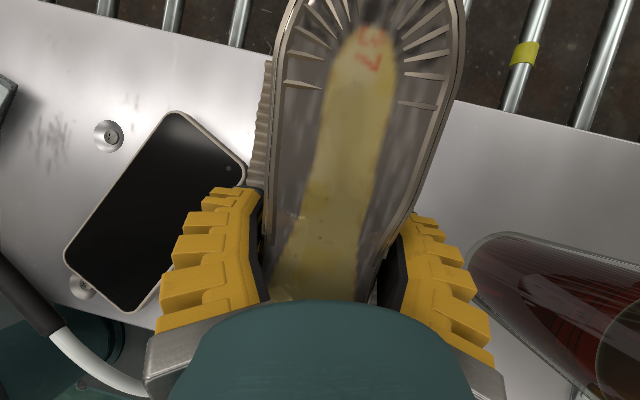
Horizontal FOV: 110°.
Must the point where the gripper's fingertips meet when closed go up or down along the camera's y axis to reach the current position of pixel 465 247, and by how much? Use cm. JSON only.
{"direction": "down", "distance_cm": 2.1}

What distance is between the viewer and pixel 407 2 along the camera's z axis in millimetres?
61

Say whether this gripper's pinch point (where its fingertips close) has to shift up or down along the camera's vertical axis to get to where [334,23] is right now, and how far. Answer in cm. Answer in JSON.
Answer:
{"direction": "up", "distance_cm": 6.7}

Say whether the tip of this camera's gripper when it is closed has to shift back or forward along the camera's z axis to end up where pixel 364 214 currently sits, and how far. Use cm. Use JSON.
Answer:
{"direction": "back", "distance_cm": 3.5}

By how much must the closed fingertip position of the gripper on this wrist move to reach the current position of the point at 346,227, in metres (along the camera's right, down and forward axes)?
(0.008, -0.006, -0.033)

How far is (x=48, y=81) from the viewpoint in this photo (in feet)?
0.598

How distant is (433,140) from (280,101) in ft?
0.167

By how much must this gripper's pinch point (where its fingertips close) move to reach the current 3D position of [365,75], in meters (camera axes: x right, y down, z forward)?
(0.013, -0.054, -0.048)

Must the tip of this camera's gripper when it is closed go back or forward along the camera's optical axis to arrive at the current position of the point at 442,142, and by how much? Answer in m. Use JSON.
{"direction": "forward", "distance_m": 0.053}

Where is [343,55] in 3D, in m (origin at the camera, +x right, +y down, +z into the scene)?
(0.007, -0.043, 0.068)

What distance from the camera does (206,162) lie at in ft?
0.557

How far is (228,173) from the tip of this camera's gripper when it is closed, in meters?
0.095

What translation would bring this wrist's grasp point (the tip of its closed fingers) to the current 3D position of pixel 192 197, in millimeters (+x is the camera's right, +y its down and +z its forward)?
(-99, -18, 55)

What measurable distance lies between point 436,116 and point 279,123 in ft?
0.164

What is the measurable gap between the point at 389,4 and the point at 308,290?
9.9 cm

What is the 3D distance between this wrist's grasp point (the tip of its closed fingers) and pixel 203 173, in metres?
0.110

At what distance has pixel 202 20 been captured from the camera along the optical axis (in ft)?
0.949

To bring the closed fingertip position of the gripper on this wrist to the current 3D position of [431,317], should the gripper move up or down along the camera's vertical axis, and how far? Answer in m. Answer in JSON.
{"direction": "down", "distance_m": 0.017}

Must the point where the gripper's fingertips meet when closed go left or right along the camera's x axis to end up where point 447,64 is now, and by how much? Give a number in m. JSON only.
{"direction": "right", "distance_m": 0.036}

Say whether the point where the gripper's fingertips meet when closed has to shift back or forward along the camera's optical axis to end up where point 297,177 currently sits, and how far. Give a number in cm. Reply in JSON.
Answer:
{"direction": "back", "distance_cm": 3.7}
